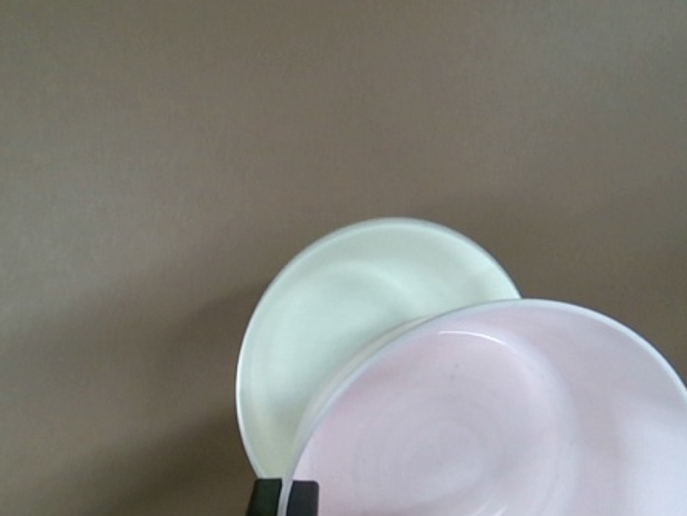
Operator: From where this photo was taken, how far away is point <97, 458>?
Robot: It's about 23.2 cm away.
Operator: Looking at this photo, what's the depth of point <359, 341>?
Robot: Somewhere near 26.0 cm.
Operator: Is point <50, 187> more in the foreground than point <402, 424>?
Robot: Nope
